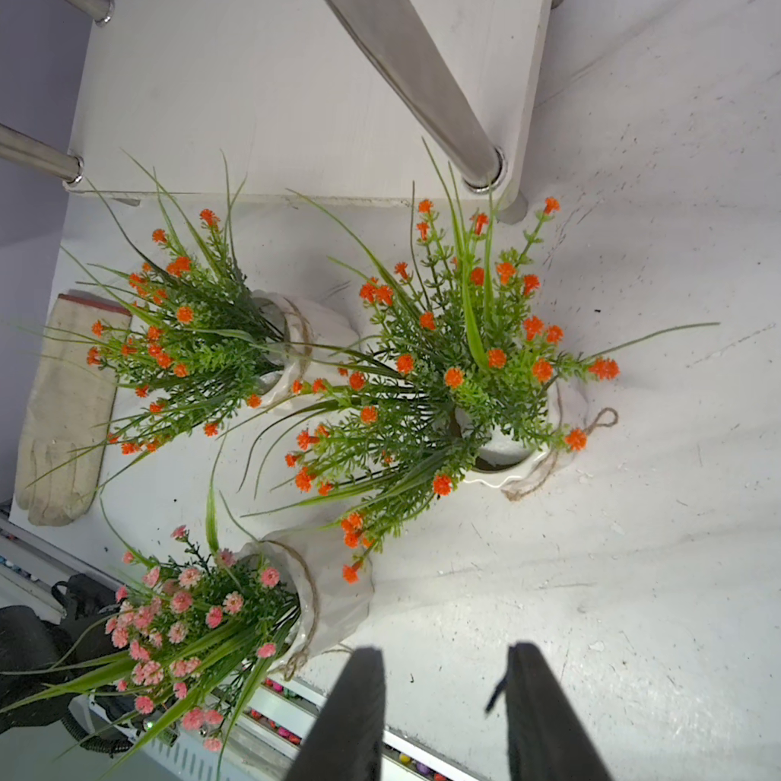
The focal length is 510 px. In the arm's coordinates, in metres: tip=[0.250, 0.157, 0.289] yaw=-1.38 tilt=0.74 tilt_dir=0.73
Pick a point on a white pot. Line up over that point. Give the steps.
White pot: pixel (319, 327)
Where the gripper would land: (616, 526)
Gap right in the picture ≈ -0.202 m
Gap up in the picture ≈ 0.133 m
Picture right, in the arm's axes = (cos(yaw), sin(yaw)) = (cos(-1.38), sin(-1.38)) = (0.190, -0.982)
Picture up, in the arm's axes = (-sin(yaw), cos(yaw)) = (0.982, 0.190)
Move = gap right · picture right + gap up · picture up = -0.202 · (0.190, -0.982) + 0.133 · (0.982, 0.190) = (0.092, 0.224) m
Goal = tip + move = (0.250, 0.157) + (0.092, 0.224) = (0.342, 0.381) m
Length of the move = √(0.092² + 0.224²) = 0.242 m
Lined up already (within 0.02 m)? 0.242 ≥ 0.02, so no
